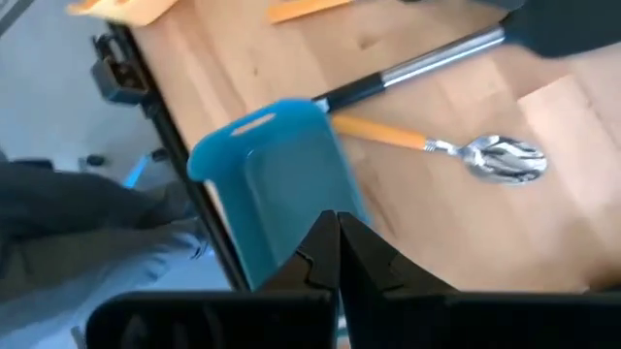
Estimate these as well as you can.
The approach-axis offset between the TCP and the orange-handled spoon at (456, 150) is 189 millimetres.
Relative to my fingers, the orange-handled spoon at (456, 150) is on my right.
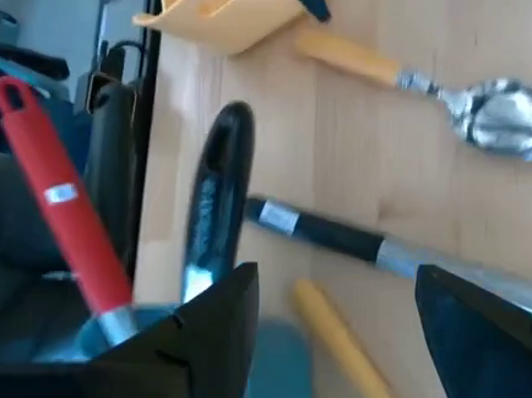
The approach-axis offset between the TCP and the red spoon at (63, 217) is 98 millimetres.
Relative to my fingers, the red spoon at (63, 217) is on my left.
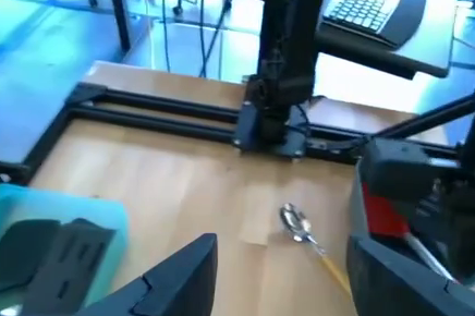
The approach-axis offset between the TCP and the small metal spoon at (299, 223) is 393 millimetres.
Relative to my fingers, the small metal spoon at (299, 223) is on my right.
